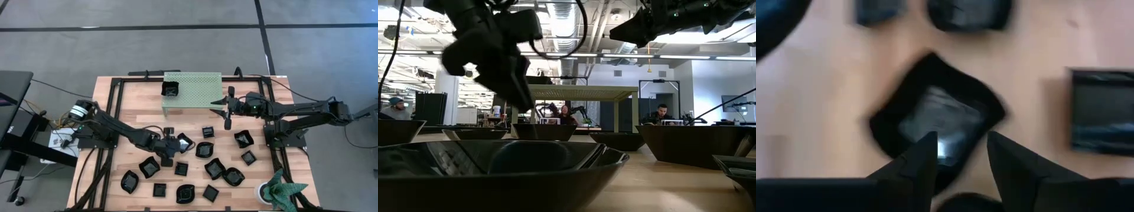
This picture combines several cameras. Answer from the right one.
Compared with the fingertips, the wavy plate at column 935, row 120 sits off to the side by 1.9 centimeters to the left.
